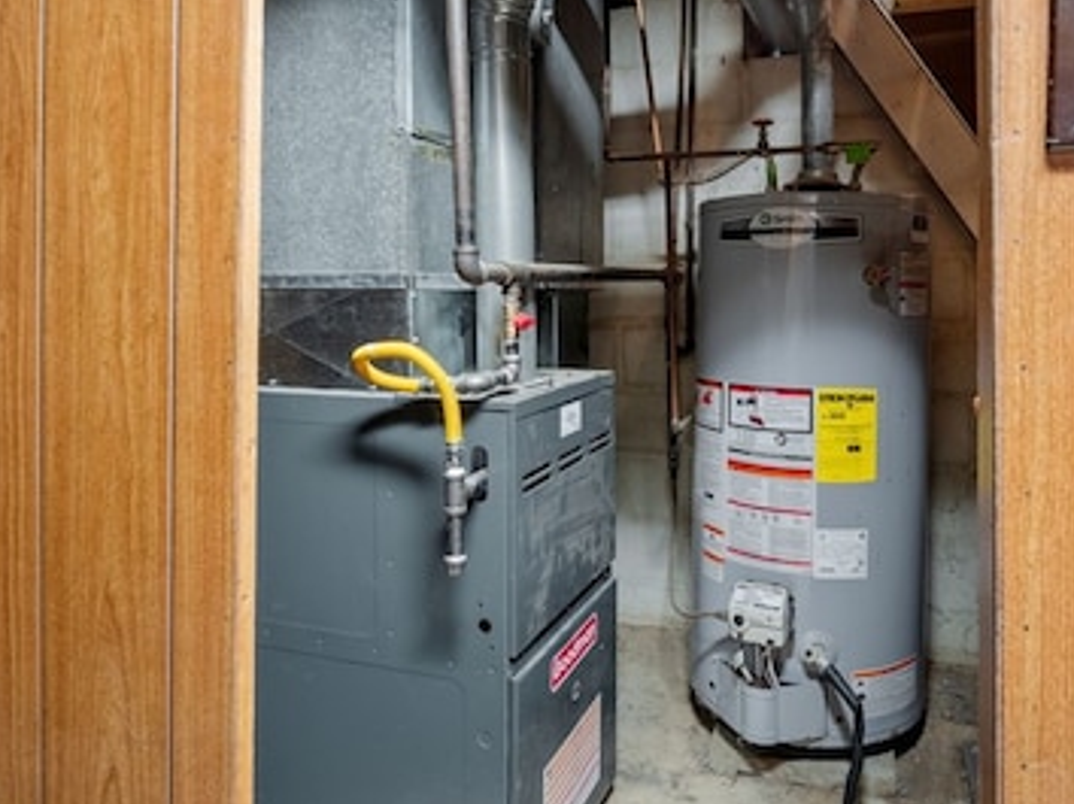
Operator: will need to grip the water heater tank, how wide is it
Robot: 0.42 m.
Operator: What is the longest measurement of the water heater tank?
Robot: 1.03 m.
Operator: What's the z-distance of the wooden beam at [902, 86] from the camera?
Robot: 1.85 m.
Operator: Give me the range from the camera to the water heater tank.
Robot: 1.66 m.
